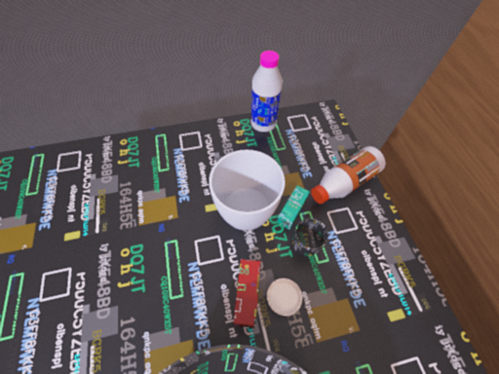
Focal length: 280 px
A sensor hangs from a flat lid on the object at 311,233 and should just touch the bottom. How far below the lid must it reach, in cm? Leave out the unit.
3.5
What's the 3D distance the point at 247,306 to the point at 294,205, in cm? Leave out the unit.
17.6
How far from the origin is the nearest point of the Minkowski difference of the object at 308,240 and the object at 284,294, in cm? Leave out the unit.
4.8
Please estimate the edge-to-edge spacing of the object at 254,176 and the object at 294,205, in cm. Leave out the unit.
1.1
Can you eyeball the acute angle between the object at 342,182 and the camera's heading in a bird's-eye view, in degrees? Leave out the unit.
53
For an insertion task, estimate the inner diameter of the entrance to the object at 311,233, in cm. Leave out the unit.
4.8
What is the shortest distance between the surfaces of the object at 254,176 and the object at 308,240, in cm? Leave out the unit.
4.2
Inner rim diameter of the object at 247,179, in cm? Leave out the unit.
10.5
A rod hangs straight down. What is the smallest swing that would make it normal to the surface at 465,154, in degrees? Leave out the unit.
90
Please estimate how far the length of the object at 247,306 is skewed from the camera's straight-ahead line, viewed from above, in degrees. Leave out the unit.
4
